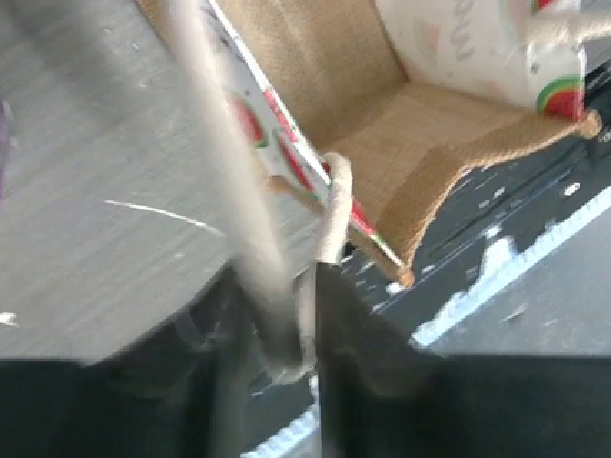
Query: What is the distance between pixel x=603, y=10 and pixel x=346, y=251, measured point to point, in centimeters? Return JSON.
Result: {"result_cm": 27.9}
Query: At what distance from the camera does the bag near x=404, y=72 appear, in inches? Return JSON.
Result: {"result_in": 14.9}
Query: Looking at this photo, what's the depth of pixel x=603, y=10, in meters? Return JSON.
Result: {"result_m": 0.438}
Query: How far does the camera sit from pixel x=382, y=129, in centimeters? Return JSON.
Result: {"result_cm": 33.7}
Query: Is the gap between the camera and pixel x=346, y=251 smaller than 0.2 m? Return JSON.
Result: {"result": false}
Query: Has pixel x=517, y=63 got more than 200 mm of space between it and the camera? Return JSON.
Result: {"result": true}
